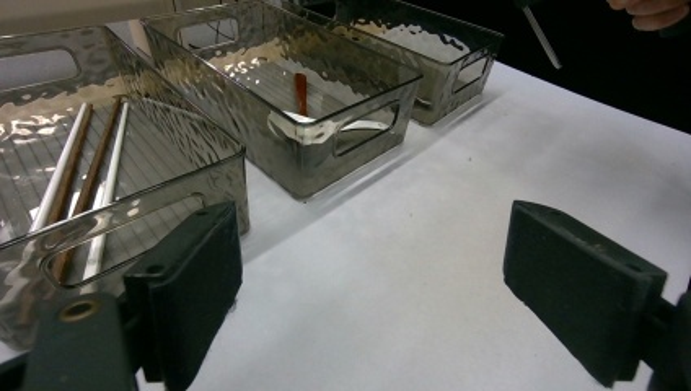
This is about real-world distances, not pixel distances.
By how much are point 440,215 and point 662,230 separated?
0.700ft

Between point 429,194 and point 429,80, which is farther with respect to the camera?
point 429,80

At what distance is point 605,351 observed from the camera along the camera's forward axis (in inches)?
2.66

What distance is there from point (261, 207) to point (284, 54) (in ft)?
0.880

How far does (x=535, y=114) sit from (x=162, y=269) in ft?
1.647

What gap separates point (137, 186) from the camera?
291mm

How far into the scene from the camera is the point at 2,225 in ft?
0.817

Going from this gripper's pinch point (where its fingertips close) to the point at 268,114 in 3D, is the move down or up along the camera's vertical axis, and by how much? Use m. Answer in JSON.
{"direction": "up", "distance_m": 0.070}

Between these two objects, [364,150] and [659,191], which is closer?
[364,150]

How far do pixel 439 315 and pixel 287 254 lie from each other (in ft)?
0.376

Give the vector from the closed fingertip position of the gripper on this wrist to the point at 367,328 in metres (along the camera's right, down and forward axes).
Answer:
(0.005, 0.078, 0.114)

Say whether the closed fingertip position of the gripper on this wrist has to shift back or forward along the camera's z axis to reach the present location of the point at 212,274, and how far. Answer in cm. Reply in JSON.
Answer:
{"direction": "back", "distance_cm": 3.4}

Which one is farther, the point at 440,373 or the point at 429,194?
the point at 429,194

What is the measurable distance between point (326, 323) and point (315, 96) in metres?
0.288

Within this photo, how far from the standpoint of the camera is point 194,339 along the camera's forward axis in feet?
0.232

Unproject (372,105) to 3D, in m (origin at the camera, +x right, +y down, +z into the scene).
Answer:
(0.022, -0.075, 0.291)

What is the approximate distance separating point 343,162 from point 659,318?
0.853ft

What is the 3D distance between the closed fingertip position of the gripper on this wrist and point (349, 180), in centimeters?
21.6

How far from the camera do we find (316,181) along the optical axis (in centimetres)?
29.8

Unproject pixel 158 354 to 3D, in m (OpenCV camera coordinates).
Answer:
(-0.035, 0.029, 0.065)

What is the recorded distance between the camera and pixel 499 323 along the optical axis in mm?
239

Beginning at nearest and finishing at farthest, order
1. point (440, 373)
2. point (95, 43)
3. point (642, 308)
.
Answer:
1. point (642, 308)
2. point (440, 373)
3. point (95, 43)

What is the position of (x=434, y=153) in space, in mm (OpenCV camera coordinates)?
(94, -44, 374)

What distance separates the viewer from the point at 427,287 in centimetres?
25.4

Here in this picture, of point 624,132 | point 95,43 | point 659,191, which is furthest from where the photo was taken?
point 624,132

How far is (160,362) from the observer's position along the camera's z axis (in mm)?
66

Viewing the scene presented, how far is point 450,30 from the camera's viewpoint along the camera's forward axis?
0.486 metres
